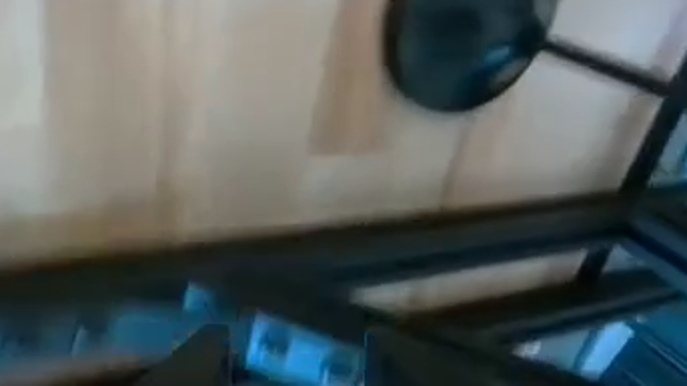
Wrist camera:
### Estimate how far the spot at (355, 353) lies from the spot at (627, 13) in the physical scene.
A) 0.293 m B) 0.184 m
B

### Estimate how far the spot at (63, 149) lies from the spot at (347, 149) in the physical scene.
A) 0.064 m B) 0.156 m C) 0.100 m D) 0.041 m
C

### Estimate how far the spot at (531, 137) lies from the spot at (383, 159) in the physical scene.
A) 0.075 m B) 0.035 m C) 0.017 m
A

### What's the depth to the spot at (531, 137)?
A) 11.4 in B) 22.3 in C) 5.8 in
A

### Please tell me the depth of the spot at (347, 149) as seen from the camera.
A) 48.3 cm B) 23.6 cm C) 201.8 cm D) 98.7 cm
B

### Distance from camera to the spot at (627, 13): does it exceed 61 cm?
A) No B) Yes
A

